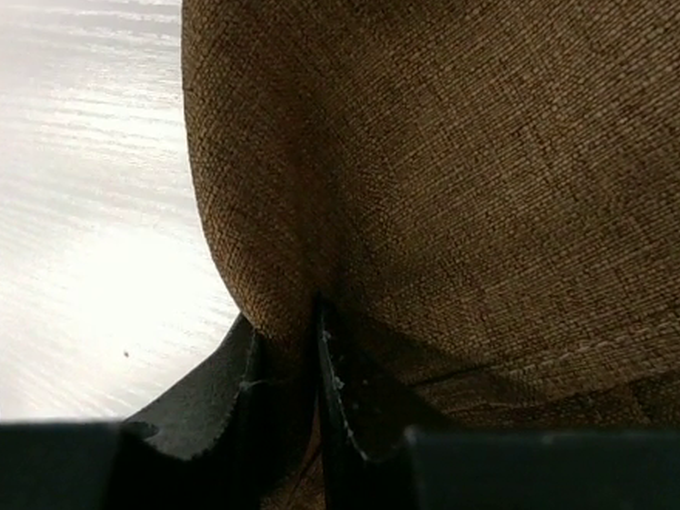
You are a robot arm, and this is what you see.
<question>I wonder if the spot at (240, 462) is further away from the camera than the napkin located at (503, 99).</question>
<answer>no</answer>
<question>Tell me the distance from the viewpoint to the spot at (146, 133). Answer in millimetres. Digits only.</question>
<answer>171</answer>
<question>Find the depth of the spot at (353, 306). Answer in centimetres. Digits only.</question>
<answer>13.7</answer>
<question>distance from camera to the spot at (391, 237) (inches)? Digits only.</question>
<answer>5.1</answer>
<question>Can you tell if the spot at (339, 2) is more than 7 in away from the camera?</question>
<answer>no</answer>
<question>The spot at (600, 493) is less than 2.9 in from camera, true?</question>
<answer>yes</answer>
